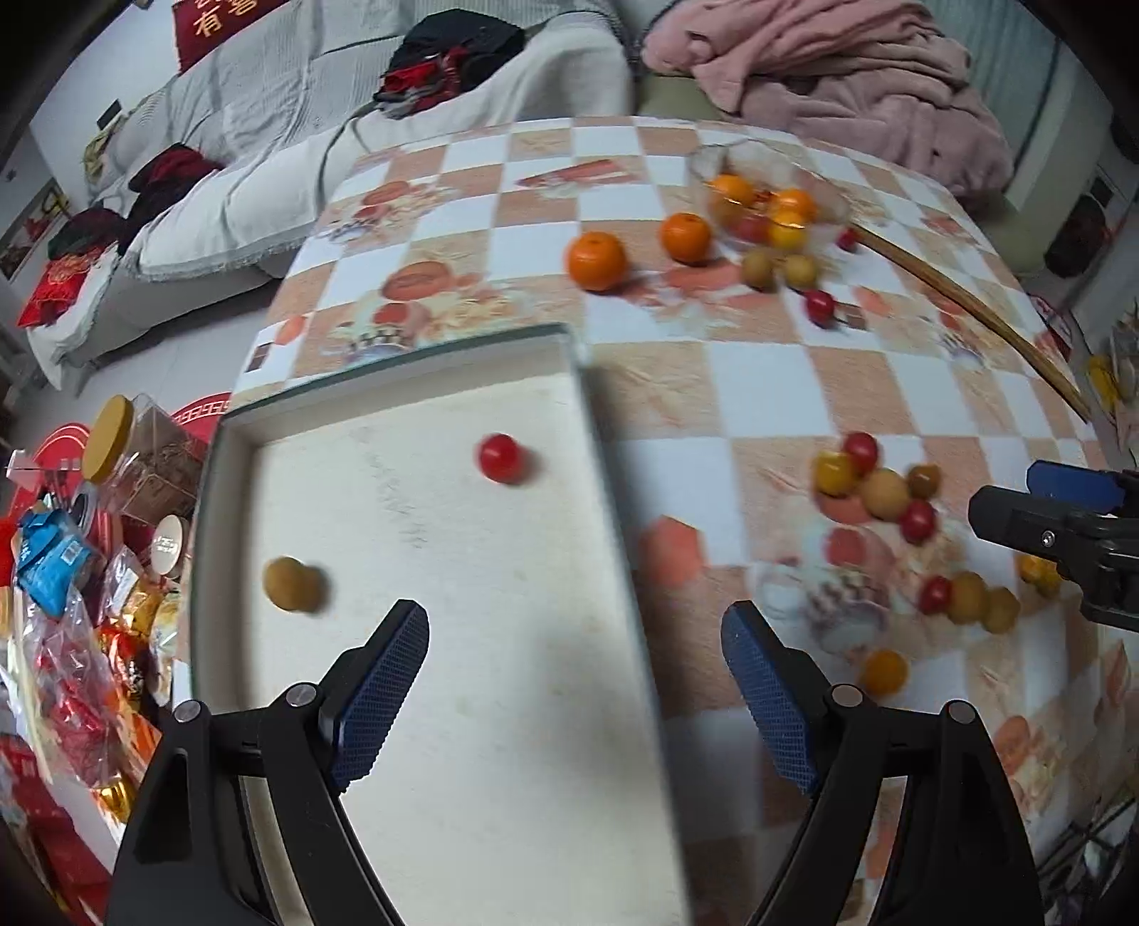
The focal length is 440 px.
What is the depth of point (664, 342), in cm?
23.5
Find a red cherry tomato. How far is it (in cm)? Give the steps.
Position in the image: (500, 458)
Edge pixels: (477, 455), (526, 461)
Apparent span = √((526 - 477)² + (461 - 455)²) = 49 px
Real span ≈ 2.2 cm
Distance = focal length · real span / apparent span = 440 · 2.2 / 49 = 19.8 cm
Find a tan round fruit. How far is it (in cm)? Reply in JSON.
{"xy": [290, 585], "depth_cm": 16.5}
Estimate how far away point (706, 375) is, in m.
0.23
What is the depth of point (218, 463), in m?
0.19
